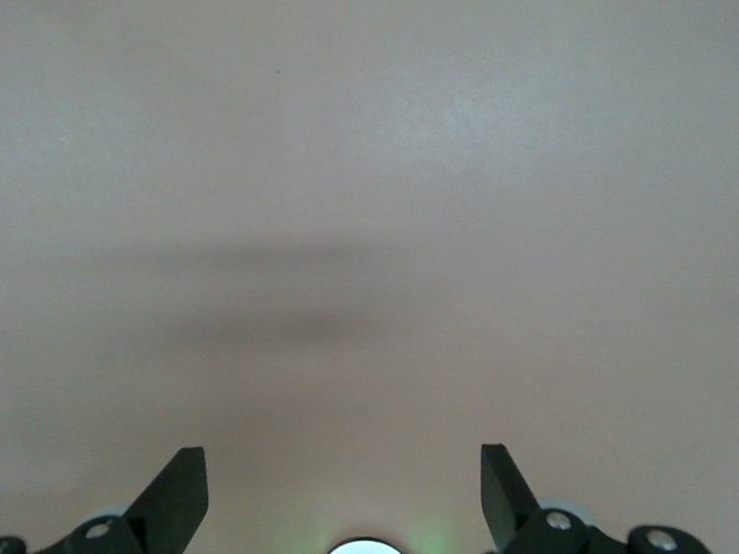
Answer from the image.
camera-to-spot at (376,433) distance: 67.6 cm
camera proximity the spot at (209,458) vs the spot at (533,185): The spot at (533,185)
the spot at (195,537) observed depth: 71.8 cm
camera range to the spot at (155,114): 59.3 cm
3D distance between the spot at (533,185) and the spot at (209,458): 59.9 cm
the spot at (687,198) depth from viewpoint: 58.4 cm
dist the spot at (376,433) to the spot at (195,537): 33.4 cm
